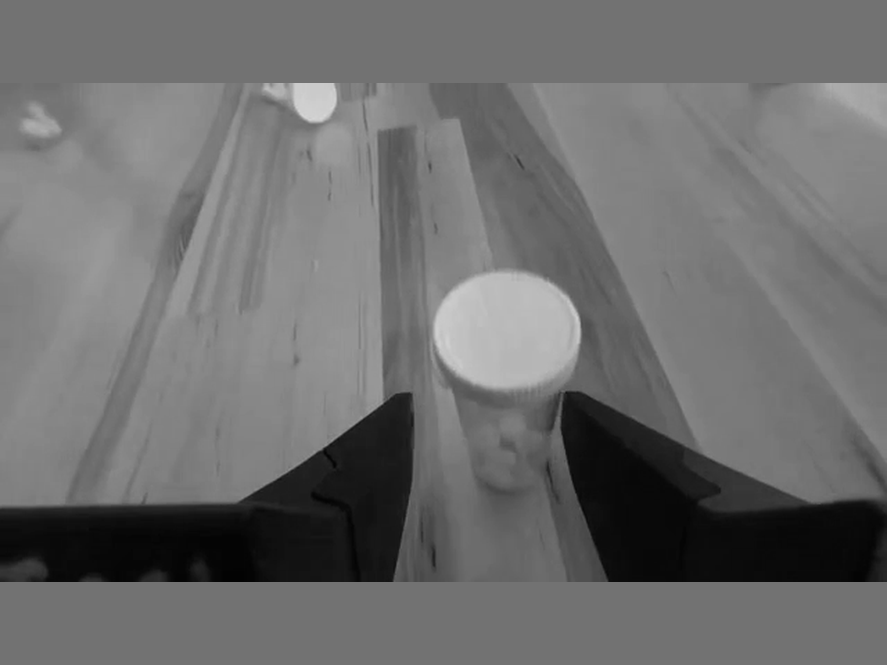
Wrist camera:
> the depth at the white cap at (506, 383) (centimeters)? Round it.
7
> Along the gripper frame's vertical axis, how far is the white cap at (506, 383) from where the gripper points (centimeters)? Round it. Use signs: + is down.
-2
